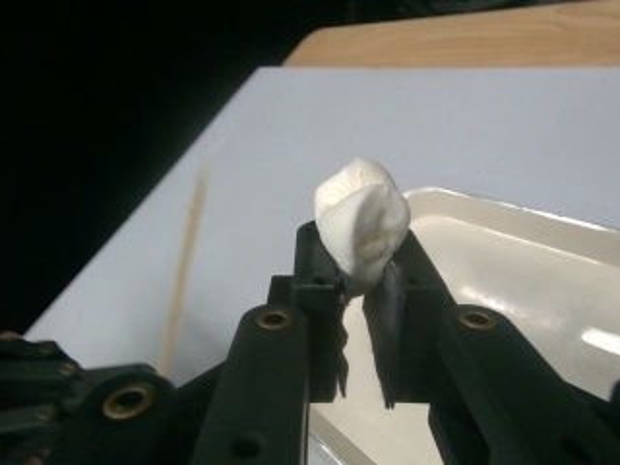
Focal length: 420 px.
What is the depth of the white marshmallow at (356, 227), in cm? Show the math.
True size ≈ 2.1 cm
Edge pixels: (323, 245), (405, 201)
Size in pixels = √((405 − 323)² + (245 − 201)²) = 93 px
Distance = focal length × true size / size in pixels = 420 × 2.1 / 93 = 9.5 cm
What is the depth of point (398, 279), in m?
0.084
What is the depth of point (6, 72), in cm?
64.4
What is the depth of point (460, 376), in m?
0.065
